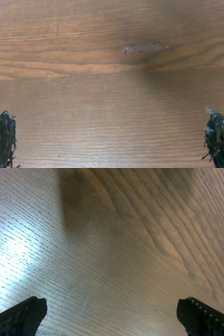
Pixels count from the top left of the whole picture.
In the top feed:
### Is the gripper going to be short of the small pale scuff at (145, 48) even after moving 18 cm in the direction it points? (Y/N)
Y

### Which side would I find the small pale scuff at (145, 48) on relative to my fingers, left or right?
Right

